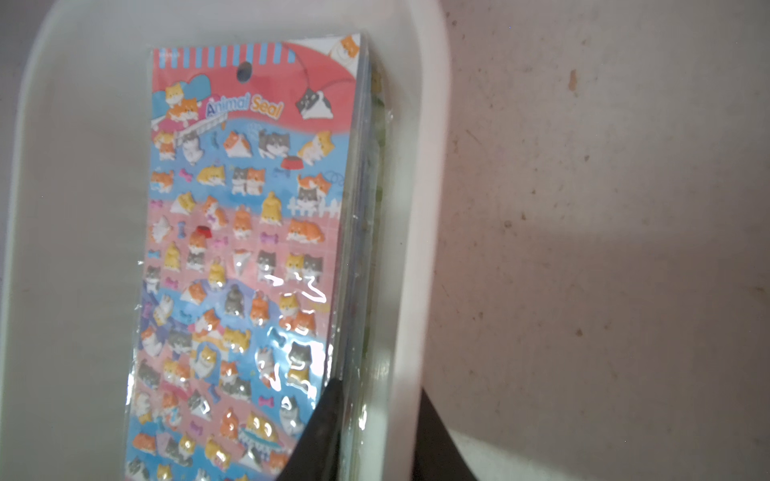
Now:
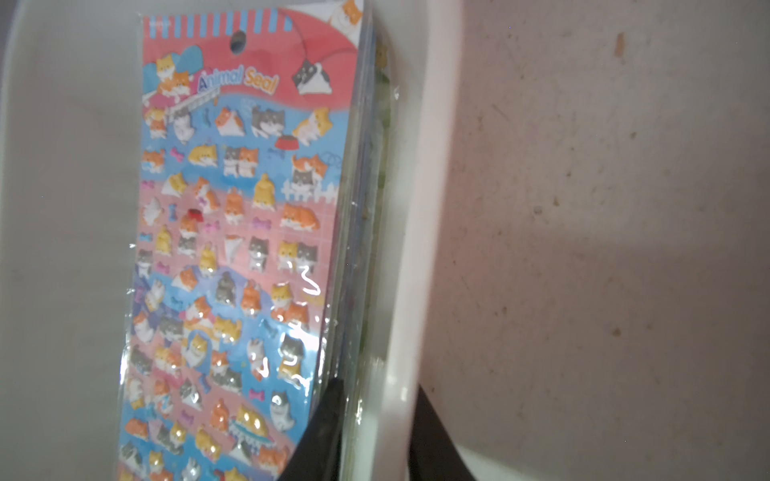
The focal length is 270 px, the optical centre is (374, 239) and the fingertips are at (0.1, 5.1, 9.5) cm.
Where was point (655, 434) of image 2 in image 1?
[614, 424]
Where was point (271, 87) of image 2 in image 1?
[276, 113]
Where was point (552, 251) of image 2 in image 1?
[521, 261]
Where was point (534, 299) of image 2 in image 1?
[507, 304]
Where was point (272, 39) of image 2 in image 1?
[277, 69]
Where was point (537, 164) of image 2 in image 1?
[506, 183]
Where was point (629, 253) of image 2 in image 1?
[587, 261]
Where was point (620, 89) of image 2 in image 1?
[574, 118]
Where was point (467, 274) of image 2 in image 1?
[446, 282]
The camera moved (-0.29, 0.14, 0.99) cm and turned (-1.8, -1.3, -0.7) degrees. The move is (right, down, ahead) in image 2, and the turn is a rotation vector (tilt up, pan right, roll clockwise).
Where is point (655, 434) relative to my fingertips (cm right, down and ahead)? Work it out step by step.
Match in image 1: (614, 424)
Lens distortion: small
With the camera's turn undone = (614, 424) rotated by (1.8, 1.3, 0.7) degrees = (618, 418)
Shift in x = 618 - 655 = -37 px
Pixels from centre = 618 - 374 = 244 px
Depth = (focal length · move right - pixels from centre · move ahead) / shift = (270 · (-0.29) - 244 · 0.99) / (-37) = (-78.3 - 241.56) / (-37) = -319.86 / (-37) = 8.6 cm
Right of the camera ≈ 8.9 cm
Down from the camera ≈ 5.8 cm
Offset = (right, down, depth) - fingertips = (8.9, 5.8, 8.6) - (0.1, 5.1, 9.5) = (8.8, 0.7, -0.9) cm
Between the fingers? no
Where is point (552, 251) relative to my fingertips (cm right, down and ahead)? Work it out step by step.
Match in image 1: (521, 261)
Lens distortion: small
With the camera's turn undone = (521, 261) rotated by (1.8, 1.3, 0.7) degrees = (528, 255)
Shift in x = 528 - 552 = -24 px
Pixels from centre = 528 - 374 = 154 px
Depth = (focal length · move right - pixels from centre · move ahead) / shift = (270 · (-0.29) - 154 · 0.99) / (-24) = (-78.3 - 152.46) / (-24) = -230.76 / (-24) = 9.6 cm
Right of the camera = (x - centre x) · depth / focal length = (552 - 374) · 9.6 / 270 = 6.3 cm
Down from the camera = (y - centre y) · depth / focal length = (251 - 239) · 9.6 / 270 = 0.4 cm
Offset = (right, down, depth) - fingertips = (6.3, 0.4, 9.6) - (0.1, 5.1, 9.5) = (6.2, -4.7, 0.1) cm
Between the fingers? no
